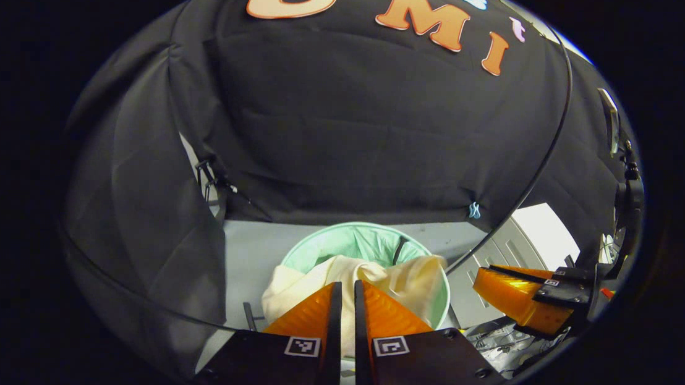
Which of these two is further from the camera: point (x=497, y=248), the grey floor at (x=248, y=244)? grey floor at (x=248, y=244)
In the actual world, the grey floor at (x=248, y=244) is how far from point (x=293, y=150) in m? Just the number. 0.539
Point (x=293, y=150) and point (x=322, y=202): which of them is farther from the lens? point (x=322, y=202)
